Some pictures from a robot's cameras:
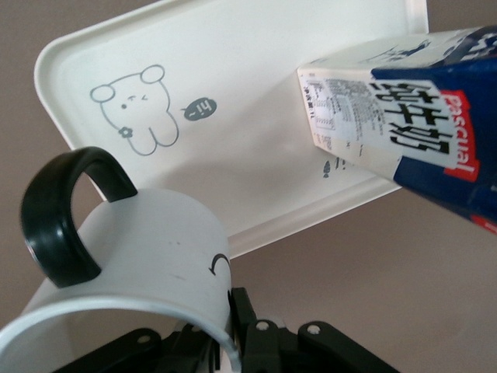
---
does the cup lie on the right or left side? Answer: Left
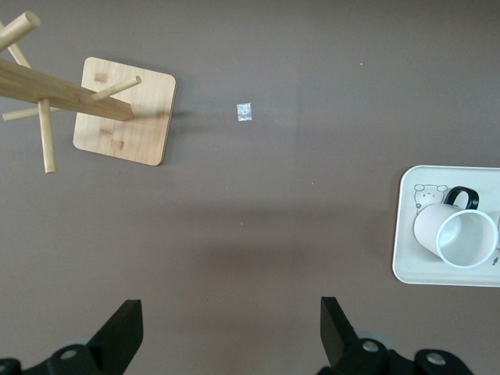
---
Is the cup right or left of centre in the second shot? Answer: Right
